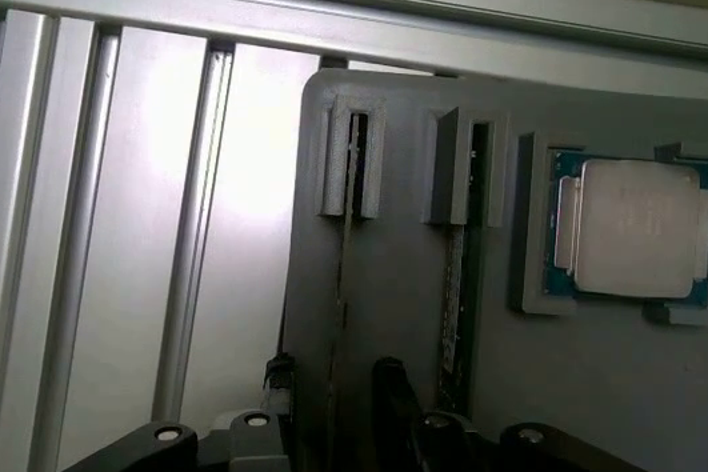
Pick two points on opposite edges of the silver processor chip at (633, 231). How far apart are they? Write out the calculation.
True size ≈ 4.1 cm
Edges: (629, 295), (638, 162)
Size in the image = √((638 - 629)² + (295 - 162)²) = 133 px
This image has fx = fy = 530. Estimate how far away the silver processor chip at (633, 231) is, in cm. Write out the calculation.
Depth = focal length × true size / size in the image = 530 × 4.1 / 133 = 16.3 cm
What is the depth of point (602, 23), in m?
0.181
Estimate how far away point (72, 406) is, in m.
0.177
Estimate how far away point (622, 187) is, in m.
0.160
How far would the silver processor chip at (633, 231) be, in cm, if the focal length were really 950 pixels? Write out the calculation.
Depth = focal length × true size / size in the image = 950 × 4.1 / 133 = 29.3 cm
